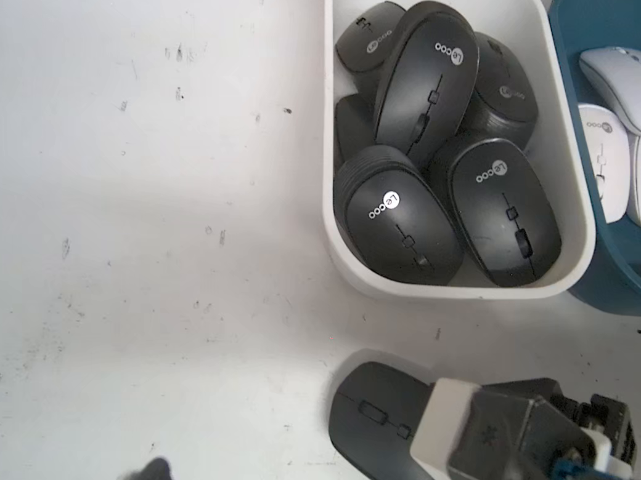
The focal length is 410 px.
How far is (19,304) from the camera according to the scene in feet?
0.86

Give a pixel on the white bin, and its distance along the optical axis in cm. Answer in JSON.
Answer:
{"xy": [330, 149], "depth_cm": 24.2}

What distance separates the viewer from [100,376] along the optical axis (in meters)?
0.25

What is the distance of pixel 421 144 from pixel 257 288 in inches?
5.46

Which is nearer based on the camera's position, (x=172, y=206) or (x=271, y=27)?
(x=172, y=206)

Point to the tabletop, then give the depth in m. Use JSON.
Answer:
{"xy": [65, 263], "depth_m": 0.273}

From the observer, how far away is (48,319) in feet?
0.85

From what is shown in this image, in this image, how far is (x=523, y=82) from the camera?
0.949 feet

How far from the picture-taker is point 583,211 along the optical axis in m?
0.24

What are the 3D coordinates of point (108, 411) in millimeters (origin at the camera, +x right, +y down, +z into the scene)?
(-123, 93, 246)

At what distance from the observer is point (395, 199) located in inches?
9.67

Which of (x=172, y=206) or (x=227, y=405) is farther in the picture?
(x=172, y=206)

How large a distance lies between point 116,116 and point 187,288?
0.451 feet

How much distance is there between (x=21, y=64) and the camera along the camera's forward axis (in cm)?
32.1

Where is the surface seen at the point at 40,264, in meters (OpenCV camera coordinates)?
(-0.178, 0.015, 0.271)

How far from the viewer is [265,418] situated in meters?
0.25

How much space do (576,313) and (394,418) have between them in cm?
16.0

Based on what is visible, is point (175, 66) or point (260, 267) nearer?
point (260, 267)

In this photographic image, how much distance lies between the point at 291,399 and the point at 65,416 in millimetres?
130
